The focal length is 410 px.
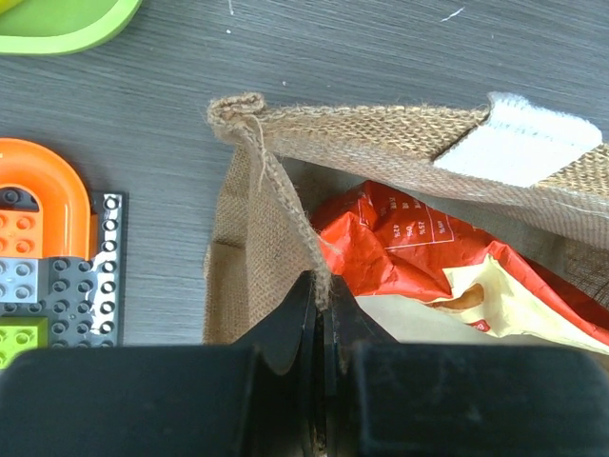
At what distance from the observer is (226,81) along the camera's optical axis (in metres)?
0.323

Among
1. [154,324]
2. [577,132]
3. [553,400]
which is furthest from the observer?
[154,324]

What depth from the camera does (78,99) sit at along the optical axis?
30.7cm

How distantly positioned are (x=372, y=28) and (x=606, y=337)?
27.8cm

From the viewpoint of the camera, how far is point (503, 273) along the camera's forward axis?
19.1 centimetres

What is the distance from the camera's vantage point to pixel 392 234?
19.9 cm

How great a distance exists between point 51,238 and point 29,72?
119mm

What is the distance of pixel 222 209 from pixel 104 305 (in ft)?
0.376

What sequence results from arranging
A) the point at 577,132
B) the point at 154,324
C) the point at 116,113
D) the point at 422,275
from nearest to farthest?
the point at 577,132 < the point at 422,275 < the point at 116,113 < the point at 154,324

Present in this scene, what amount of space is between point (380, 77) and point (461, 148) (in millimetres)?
245

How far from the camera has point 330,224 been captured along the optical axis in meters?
0.191

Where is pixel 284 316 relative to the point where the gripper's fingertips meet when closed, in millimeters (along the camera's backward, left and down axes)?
(49, 9, 3)

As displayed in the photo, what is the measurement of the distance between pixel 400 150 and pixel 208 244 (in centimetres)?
23.0

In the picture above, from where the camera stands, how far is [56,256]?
0.297 meters

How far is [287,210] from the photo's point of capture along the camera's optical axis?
0.429 feet

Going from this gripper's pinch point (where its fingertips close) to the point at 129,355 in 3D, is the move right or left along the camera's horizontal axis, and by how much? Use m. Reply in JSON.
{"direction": "left", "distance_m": 0.019}

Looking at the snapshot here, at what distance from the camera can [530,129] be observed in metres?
0.108

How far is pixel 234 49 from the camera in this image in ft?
1.052

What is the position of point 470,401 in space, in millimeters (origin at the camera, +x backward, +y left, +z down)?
(-31, -13, 13)

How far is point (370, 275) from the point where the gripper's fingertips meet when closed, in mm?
49

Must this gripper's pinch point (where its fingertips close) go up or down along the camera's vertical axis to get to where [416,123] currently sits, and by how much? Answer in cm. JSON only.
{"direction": "up", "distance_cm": 4.9}

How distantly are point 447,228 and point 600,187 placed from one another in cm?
7.1

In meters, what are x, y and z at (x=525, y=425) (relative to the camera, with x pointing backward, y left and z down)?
(-0.029, -0.016, 0.015)

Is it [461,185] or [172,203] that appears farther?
[172,203]

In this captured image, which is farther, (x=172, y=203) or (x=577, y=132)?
(x=172, y=203)

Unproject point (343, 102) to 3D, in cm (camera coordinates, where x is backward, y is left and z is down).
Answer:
(-34.1, -3.3, -10.5)

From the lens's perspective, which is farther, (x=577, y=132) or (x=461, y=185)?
(x=461, y=185)
